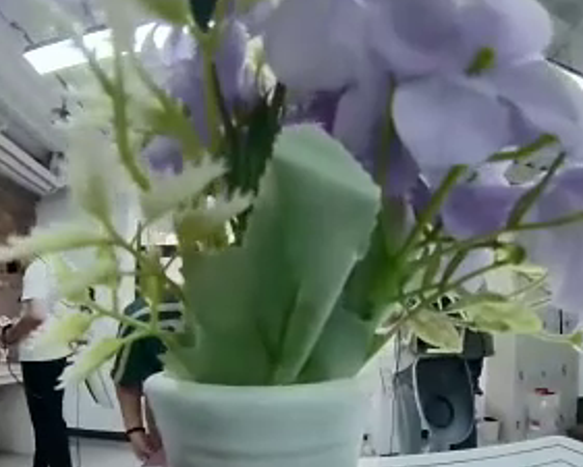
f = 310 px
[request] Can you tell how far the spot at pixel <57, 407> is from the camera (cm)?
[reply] 136.5
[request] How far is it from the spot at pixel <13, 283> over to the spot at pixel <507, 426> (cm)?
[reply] 475.3
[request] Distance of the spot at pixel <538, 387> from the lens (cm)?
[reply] 217.9
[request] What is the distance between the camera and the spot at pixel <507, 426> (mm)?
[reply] 2114
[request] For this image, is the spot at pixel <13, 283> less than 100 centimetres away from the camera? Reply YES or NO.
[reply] NO.
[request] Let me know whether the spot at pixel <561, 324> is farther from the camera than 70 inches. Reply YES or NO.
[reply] YES.
